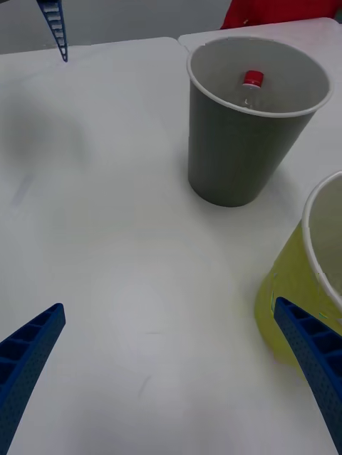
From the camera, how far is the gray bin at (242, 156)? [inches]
16.3 inches.
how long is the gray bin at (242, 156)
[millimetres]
254 millimetres.
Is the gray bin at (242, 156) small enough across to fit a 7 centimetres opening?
No.
